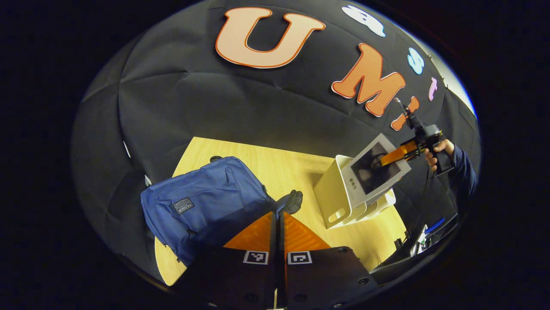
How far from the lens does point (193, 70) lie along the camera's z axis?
310mm

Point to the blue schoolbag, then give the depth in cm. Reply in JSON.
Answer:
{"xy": [202, 202], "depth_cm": 26.1}

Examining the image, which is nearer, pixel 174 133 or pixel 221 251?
pixel 221 251

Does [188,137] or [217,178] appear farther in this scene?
[188,137]

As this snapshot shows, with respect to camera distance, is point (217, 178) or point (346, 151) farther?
point (346, 151)

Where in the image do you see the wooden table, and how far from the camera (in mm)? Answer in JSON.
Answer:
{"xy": [283, 168], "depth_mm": 577}

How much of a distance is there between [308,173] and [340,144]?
27.7cm

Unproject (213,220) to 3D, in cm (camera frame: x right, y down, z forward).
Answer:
(-12.8, 14.7, 24.3)

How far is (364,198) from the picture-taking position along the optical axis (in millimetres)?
312

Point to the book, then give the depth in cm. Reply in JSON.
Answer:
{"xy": [378, 170], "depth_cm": 30.5}

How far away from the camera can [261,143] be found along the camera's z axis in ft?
2.08

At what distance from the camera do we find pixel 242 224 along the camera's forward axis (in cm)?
26.0

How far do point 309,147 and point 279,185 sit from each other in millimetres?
304

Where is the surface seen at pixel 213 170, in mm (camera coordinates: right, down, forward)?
(-157, 35, 332)

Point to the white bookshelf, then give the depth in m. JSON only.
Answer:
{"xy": [333, 200], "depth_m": 0.405}

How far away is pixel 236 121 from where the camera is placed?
527 millimetres

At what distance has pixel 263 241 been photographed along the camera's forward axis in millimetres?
81

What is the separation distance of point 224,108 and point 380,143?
0.56 metres

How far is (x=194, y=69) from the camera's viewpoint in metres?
0.31

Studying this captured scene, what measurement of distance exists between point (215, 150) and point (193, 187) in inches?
11.64

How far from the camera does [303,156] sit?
681mm
